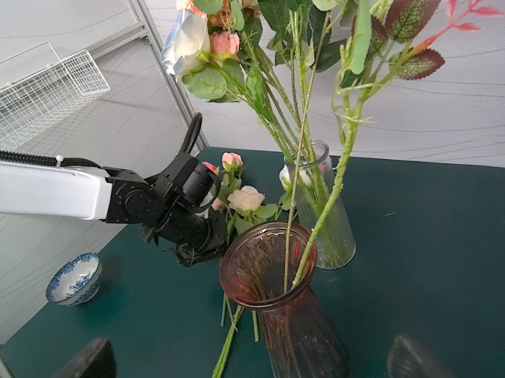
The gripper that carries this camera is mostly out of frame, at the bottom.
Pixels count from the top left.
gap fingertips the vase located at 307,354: 279 millimeters.
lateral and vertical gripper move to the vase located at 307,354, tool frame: Right by 66 millimeters, then down by 219 millimeters.
